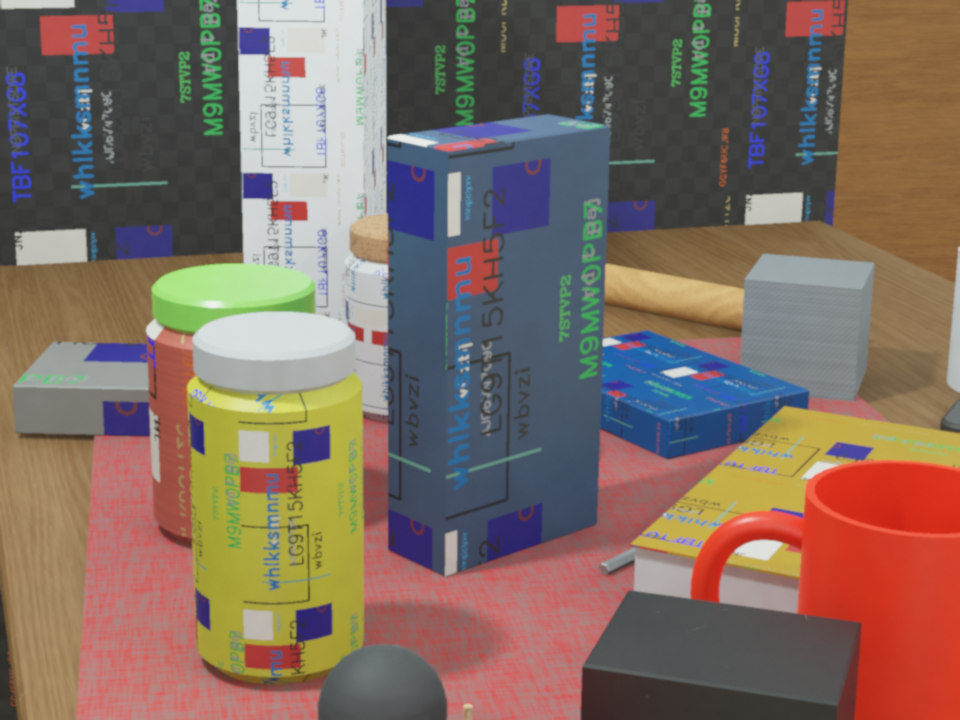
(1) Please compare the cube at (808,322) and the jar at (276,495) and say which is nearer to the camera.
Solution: The jar.
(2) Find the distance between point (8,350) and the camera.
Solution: About 108.4 cm.
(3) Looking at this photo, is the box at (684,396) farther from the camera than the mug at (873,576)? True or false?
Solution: True.
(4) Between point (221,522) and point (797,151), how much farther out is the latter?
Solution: About 77.5 cm.
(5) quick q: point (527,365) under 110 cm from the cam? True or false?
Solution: True.
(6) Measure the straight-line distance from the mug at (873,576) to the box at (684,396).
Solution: About 35.6 cm.
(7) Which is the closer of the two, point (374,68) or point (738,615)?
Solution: Point (738,615).
